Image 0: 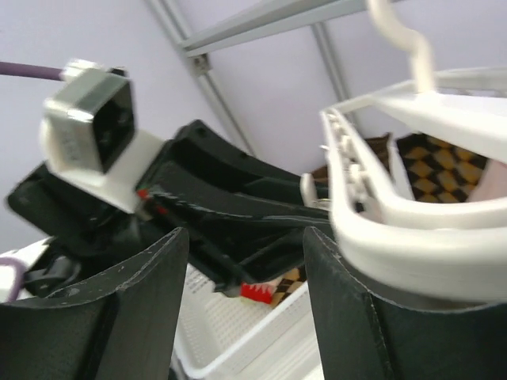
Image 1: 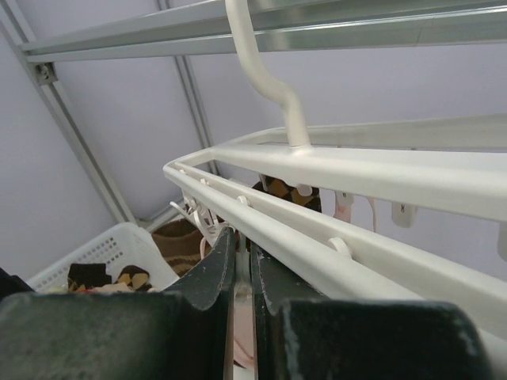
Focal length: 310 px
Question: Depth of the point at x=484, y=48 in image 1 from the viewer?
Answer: 38.6 centimetres

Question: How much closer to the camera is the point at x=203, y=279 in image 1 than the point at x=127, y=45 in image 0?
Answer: 49.3 centimetres

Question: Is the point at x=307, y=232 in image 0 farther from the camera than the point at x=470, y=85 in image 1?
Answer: no

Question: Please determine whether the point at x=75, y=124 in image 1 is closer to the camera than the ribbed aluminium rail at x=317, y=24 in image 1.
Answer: no

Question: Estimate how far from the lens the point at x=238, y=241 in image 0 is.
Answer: 19.2 centimetres

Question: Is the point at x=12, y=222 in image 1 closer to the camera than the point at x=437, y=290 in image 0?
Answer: no

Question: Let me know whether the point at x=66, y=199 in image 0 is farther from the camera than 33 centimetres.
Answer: no

